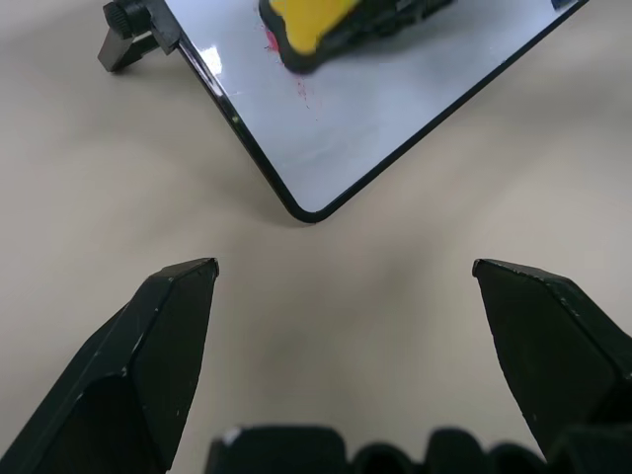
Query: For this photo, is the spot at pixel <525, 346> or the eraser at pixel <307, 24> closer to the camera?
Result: spot at pixel <525, 346>
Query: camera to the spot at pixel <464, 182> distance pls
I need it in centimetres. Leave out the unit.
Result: 19.9
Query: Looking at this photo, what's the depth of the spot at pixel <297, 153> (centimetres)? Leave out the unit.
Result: 17.1
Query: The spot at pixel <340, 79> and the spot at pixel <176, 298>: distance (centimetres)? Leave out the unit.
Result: 14.0
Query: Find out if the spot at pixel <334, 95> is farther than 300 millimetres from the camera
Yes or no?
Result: No
